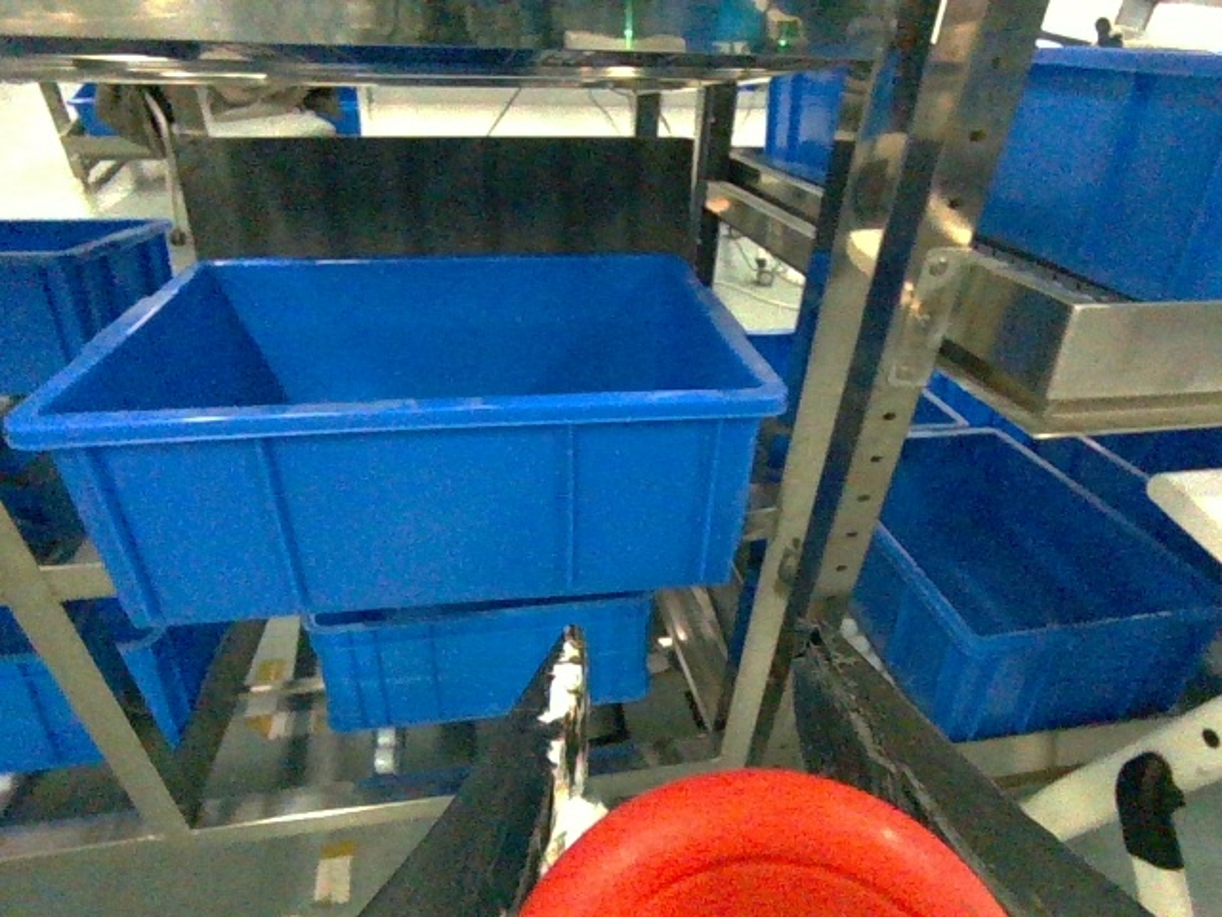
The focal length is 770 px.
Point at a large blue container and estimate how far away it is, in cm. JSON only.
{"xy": [411, 497], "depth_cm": 49.4}
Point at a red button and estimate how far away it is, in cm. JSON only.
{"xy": [764, 856], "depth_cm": 6.6}
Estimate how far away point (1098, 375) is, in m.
0.550
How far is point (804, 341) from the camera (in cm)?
67.8
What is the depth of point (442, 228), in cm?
72.7
